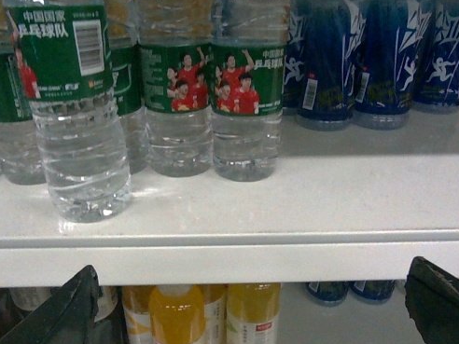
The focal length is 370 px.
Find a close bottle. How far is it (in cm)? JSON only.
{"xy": [53, 4], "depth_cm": 20.9}
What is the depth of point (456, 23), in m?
0.451
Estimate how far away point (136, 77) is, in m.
0.313
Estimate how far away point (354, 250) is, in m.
0.267
